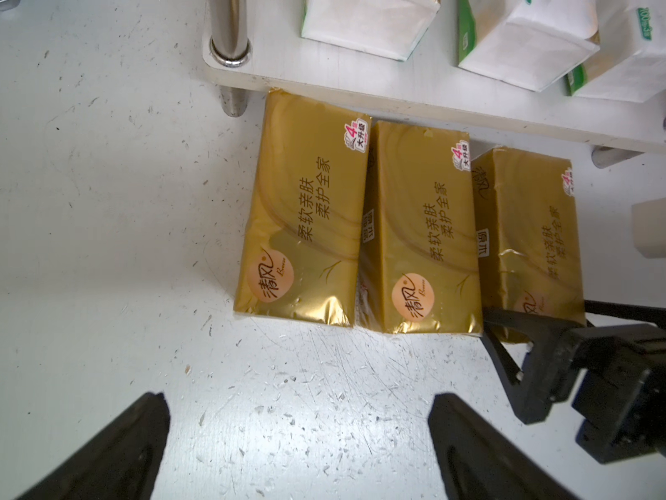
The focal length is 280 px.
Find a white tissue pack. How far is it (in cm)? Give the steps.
Pixel: (374, 26)
Edges: (301, 30), (426, 30)
Span in pixels = 426 - 301 = 125 px
Real span ≈ 9.2 cm
Depth = focal length · real span / span in pixels = 280 · 9.2 / 125 = 20.6 cm
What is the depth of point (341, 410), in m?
0.25
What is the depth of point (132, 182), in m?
0.24
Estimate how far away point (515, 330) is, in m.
0.21
